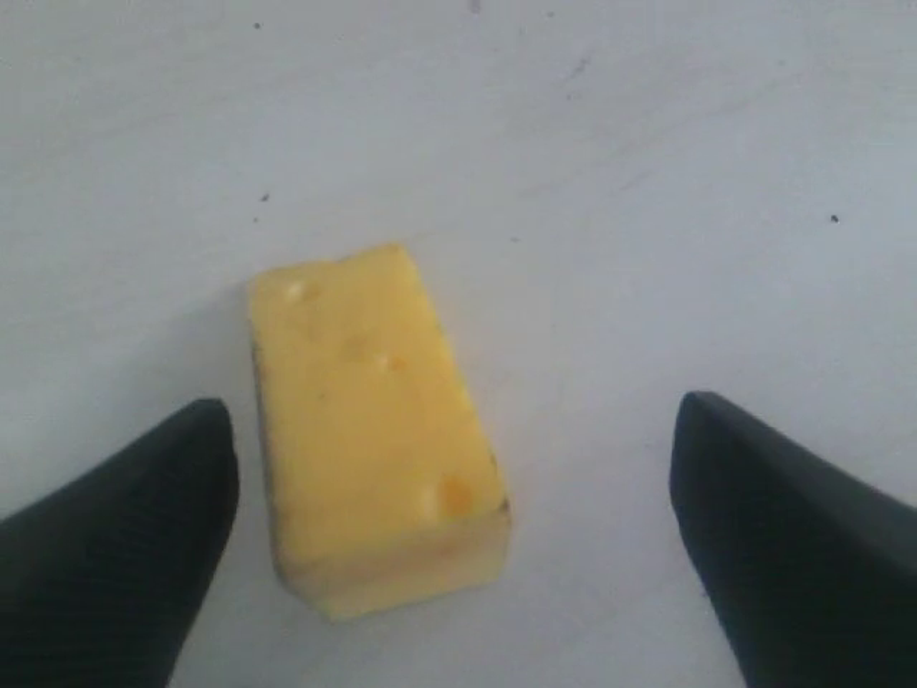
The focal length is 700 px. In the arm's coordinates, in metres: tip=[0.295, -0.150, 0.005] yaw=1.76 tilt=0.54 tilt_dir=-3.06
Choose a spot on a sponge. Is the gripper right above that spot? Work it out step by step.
Sponge: at (376, 430)
Where the gripper would land: (465, 500)
Error right in the picture ≈ -0.015 m
Error up in the picture ≈ 0.012 m
Picture right, in the arm's axes = (cos(yaw), sin(yaw)) = (cos(1.76), sin(1.76)) = (-0.188, 0.982)
Picture up, in the arm's axes = (-sin(yaw), cos(yaw)) = (-0.982, -0.188)
Move = error right * picture right + error up * picture up = -0.015 * (-0.188, 0.982) + 0.012 * (-0.982, -0.188) = (-0.009, -0.017) m
Target = tip + move = (0.295, -0.150) + (-0.009, -0.017) = (0.286, -0.167) m
Distance to move = sqrt((-0.009)^2 + (-0.017)^2) = 0.019 m
Lined up (within 0.02 m)? 0.019 < 0.02, so yes
